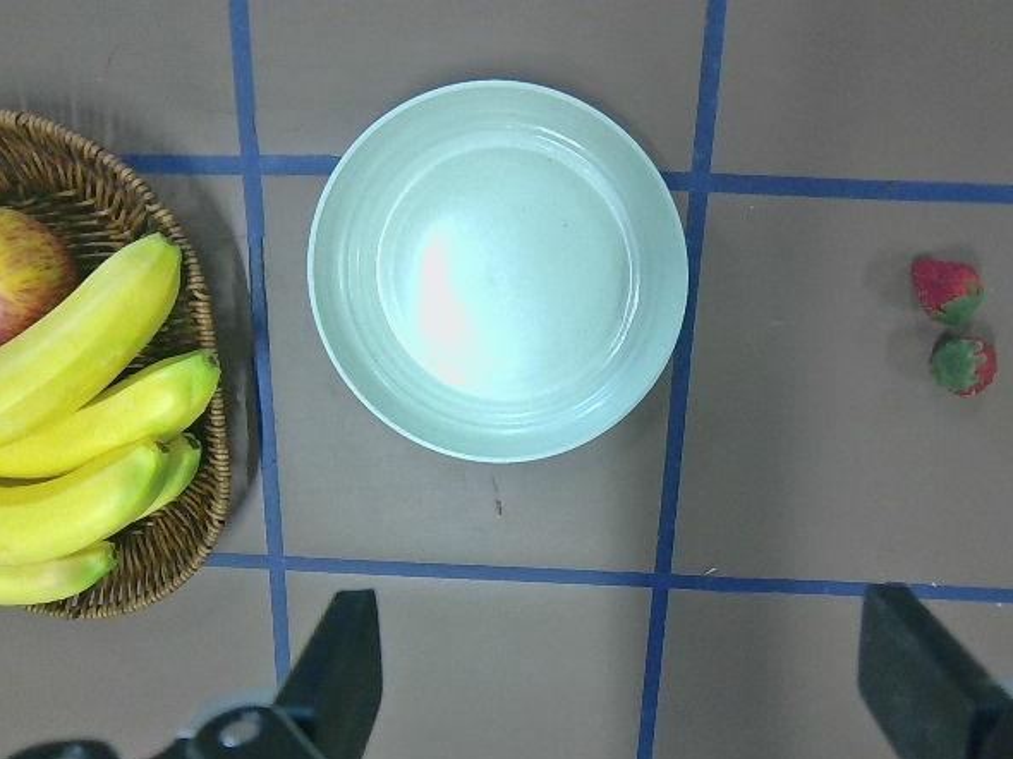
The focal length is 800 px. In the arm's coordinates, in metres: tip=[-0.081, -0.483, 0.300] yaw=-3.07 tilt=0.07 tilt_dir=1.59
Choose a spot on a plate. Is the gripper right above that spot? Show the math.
Plate: pixel (500, 270)
Spot straight below the gripper: (595, 333)
Error right in the picture ≈ -0.052 m
Error up in the picture ≈ 0.035 m
Picture right, in the arm's axes = (cos(yaw), sin(yaw)) = (cos(-3.07), sin(-3.07)) = (-0.997, -0.072)
Picture up, in the arm's axes = (-sin(yaw), cos(yaw)) = (0.072, -0.997)
Move = error right × picture right + error up × picture up = -0.052 × (-0.997, -0.072) + 0.035 × (0.072, -0.997) = (0.054, -0.031) m
New position = tip + move = (-0.081, -0.483) + (0.054, -0.031) = (-0.027, -0.514) m
Length of the move = √(0.054² + (-0.031)²) = 0.062 m
Lined up (within 0.02 m)? 0.062 ≥ 0.02, so no
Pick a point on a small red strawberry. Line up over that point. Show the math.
Small red strawberry: pixel (950, 284)
Spot straight below the gripper: (595, 333)
Error right in the picture ≈ 0.180 m
Error up in the picture ≈ 0.026 m
Picture right, in the arm's axes = (cos(yaw), sin(yaw)) = (cos(-3.07), sin(-3.07)) = (-0.997, -0.072)
Picture up, in the arm's axes = (-sin(yaw), cos(yaw)) = (0.072, -0.997)
Move = error right × picture right + error up × picture up = 0.180 × (-0.997, -0.072) + 0.026 × (0.072, -0.997) = (-0.178, -0.039) m
New position = tip + move = (-0.081, -0.483) + (-0.178, -0.039) = (-0.259, -0.522) m
Length of the move = √((-0.178)² + (-0.039)²) = 0.182 m
Already lined up (within 0.02 m)? 0.182 ≥ 0.02, so no
